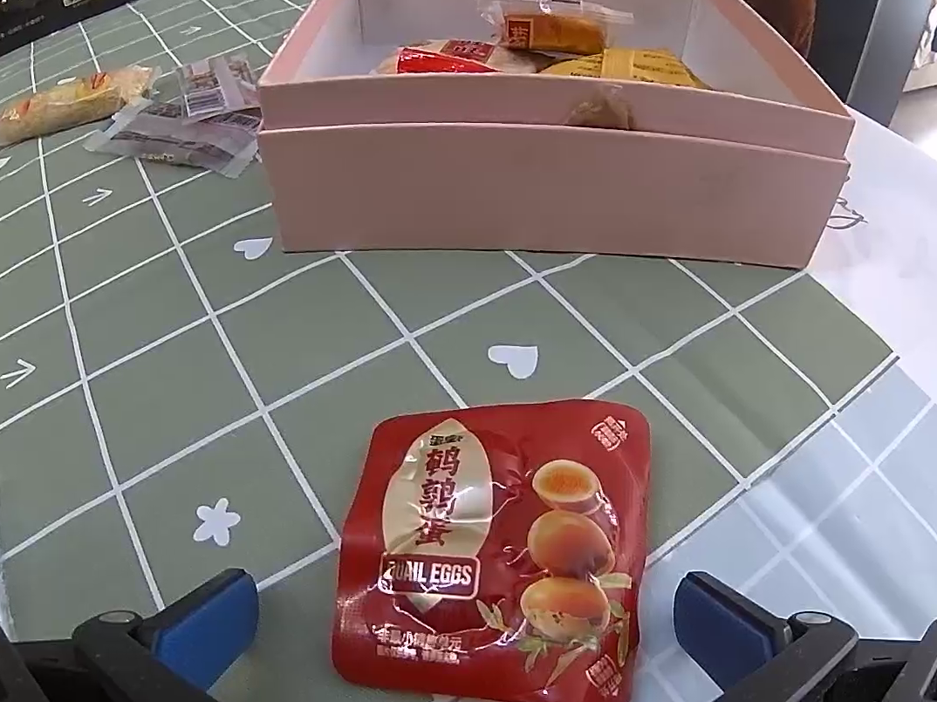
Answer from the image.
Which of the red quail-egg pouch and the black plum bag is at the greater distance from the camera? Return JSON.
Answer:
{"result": "black plum bag"}
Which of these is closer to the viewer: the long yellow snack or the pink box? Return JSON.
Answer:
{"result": "pink box"}
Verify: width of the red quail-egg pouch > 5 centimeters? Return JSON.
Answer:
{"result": true}
